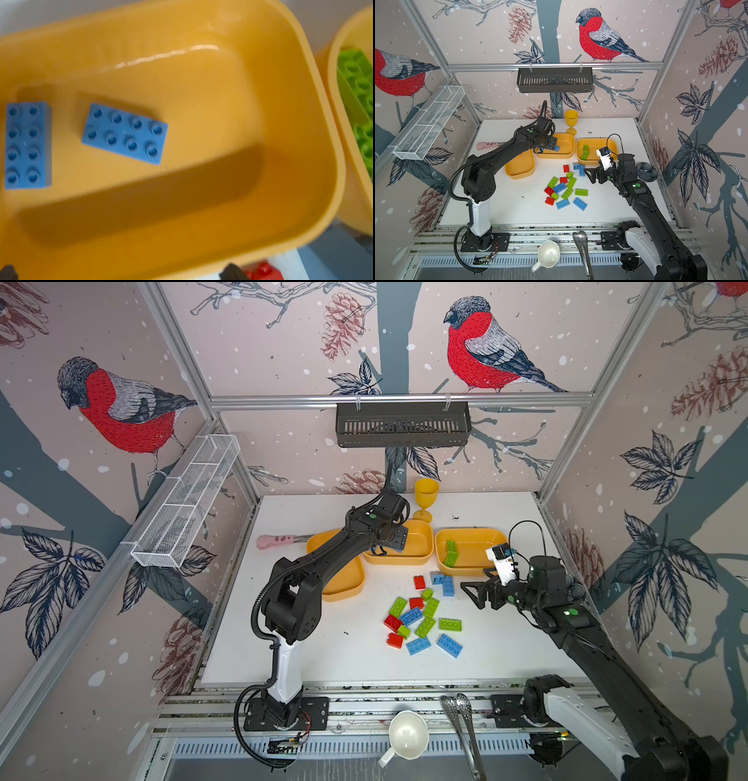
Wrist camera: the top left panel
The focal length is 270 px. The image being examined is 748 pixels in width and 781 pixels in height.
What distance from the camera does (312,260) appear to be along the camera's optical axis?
0.243 metres

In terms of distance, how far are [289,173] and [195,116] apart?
81 millimetres

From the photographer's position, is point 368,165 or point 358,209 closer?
point 358,209

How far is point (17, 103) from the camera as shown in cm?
18.4

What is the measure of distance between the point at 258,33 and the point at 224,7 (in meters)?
0.033

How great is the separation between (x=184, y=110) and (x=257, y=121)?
0.063 m

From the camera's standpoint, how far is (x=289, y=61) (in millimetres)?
209

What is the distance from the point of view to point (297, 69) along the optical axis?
205mm

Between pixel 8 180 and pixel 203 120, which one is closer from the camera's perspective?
pixel 8 180

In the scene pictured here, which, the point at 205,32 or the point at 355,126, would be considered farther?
the point at 355,126

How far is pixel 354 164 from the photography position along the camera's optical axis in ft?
0.657

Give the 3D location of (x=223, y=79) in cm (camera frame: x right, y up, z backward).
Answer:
(2.9, 5.0, -25.1)

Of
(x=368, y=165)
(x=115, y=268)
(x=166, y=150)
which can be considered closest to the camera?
(x=115, y=268)

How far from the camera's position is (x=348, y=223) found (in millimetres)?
249

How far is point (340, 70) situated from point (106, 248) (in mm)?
237

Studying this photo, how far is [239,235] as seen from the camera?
7.90 inches

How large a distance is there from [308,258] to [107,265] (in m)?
0.159

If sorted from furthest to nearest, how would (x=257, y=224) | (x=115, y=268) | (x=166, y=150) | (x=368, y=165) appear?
(x=368, y=165) > (x=166, y=150) > (x=257, y=224) > (x=115, y=268)

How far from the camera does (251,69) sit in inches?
9.72

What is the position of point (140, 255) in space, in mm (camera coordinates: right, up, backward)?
(-33, -75, -189)

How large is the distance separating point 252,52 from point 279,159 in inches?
3.27

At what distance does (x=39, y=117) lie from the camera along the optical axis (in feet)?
0.615

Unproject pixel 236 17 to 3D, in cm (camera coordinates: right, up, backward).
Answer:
(3.4, 8.6, -21.3)
